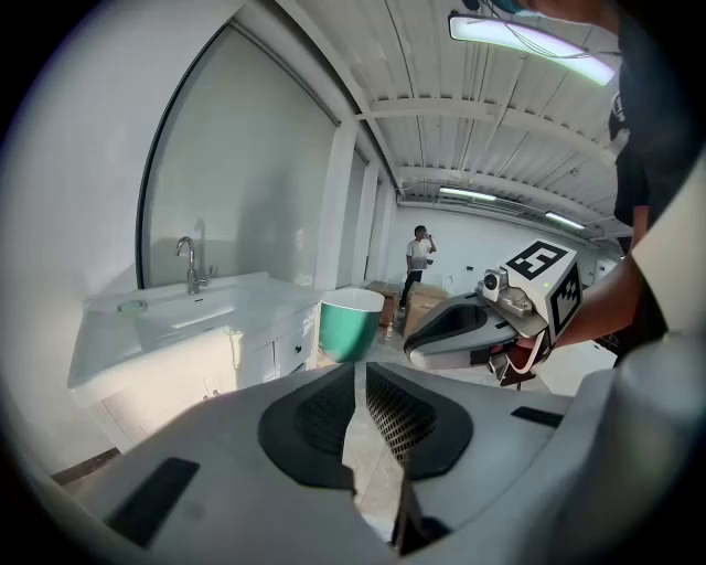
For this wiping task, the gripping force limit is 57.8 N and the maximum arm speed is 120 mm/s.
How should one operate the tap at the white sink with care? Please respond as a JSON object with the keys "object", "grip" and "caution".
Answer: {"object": "tap", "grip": "Hold the handle lightly and move it slowly.", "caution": "Avoid pulling on the curved spout or scratching its shiny finish."}
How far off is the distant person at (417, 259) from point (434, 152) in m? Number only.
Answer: 1.91
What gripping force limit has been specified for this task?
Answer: The specified gripping force limit is 57.8 N.
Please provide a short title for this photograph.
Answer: Hand-Held Grippers in a Bright Washroom Workspace
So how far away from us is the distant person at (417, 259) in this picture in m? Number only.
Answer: 3.02
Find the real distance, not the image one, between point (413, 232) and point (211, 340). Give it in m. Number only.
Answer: 4.46
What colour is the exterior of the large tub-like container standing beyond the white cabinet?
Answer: The exterior of the container is green.
